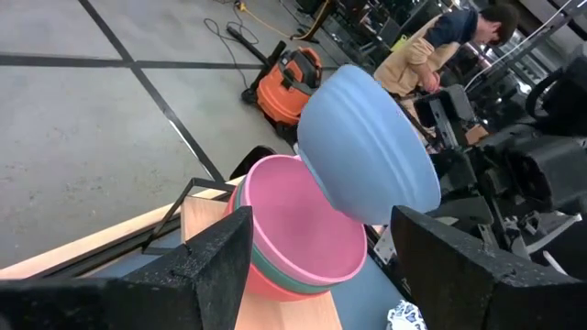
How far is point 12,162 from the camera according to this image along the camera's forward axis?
1090 mm

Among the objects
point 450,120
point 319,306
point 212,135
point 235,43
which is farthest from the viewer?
point 235,43

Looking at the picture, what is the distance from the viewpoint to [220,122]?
76.93 inches

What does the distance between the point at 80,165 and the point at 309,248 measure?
51.17 inches

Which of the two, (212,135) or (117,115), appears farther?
(212,135)

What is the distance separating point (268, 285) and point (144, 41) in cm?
221.5

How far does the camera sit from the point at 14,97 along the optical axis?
123.7 centimetres

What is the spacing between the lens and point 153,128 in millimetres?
1584

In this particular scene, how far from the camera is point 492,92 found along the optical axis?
10.707ft

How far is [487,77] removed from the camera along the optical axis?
3224mm

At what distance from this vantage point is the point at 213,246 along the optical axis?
2.86 inches

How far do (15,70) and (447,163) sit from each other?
1787 millimetres

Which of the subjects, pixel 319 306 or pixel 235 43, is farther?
pixel 235 43

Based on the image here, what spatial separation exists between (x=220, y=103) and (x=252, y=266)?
6.447 ft

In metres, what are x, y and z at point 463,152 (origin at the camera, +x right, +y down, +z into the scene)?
(0.158, -0.014, 0.279)

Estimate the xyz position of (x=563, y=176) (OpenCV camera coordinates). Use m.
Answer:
(0.214, 0.007, 0.235)

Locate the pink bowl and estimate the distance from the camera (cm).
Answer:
(303, 228), 32.6 cm

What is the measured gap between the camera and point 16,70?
4.322 ft
